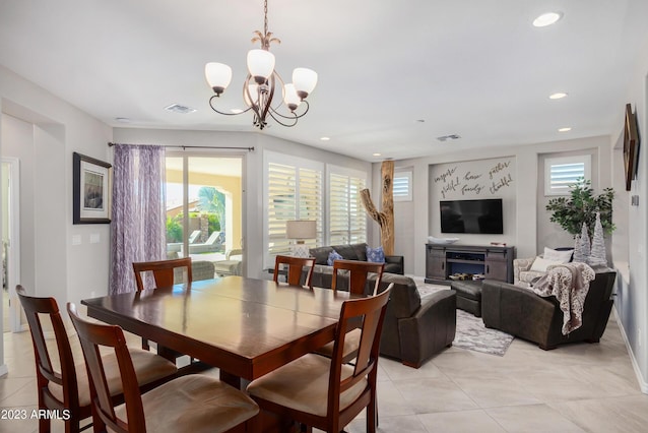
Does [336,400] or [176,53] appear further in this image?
[176,53]

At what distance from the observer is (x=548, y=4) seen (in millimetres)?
2160

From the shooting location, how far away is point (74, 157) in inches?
162

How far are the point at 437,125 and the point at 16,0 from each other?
455 cm

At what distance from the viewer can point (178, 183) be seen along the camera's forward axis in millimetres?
5185

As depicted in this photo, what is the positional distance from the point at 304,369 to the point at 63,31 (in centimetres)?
281

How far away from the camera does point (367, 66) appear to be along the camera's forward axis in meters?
3.04

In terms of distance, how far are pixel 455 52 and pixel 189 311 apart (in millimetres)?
2741

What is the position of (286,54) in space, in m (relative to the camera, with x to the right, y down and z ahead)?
(-0.30, -1.32, 2.82)

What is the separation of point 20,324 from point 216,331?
13.6ft

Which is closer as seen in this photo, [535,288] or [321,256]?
[535,288]

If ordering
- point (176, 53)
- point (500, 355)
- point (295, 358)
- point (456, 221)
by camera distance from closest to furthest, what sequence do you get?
point (295, 358)
point (176, 53)
point (500, 355)
point (456, 221)

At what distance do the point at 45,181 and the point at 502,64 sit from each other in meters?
4.89

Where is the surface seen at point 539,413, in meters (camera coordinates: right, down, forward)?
(1.52, 1.38, 2.42)

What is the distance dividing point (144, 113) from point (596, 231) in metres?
6.57

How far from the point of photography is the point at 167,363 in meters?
2.01

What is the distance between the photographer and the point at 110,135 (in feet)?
16.1

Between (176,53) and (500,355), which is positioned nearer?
(176,53)

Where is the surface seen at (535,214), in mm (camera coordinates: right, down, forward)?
(3824, -27, 6221)

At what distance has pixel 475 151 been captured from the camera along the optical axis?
6856mm

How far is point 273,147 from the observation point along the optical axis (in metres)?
5.59

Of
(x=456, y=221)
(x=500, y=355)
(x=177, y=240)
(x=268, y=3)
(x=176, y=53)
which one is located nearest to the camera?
(x=268, y=3)

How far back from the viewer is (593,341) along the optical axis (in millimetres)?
3735
